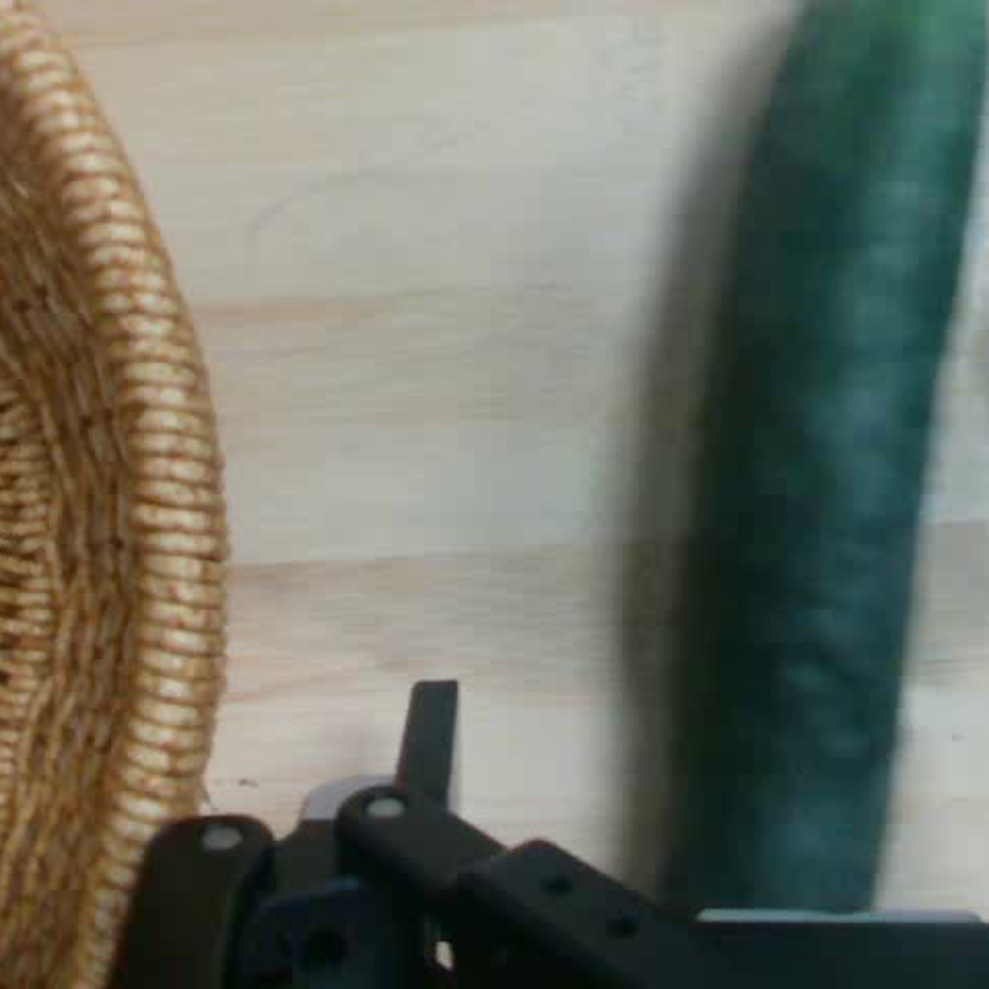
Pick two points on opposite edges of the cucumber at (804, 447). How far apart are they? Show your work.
Actual size ≈ 3.6 cm
Edge pixels: (702, 433), (926, 464)
Size in pixels = √((926 - 702)² + (464 - 433)²) = 226 px
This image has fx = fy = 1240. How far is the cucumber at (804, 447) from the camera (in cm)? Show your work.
Depth = focal length × actual size / size in pixels = 1240 × 3.6 / 226 = 19.8 cm
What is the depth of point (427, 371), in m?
0.224
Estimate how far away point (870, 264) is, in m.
0.188
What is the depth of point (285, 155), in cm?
22.7
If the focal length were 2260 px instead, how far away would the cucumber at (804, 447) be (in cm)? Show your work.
Depth = focal length × actual size / size in pixels = 2260 × 3.6 / 226 = 36.0 cm
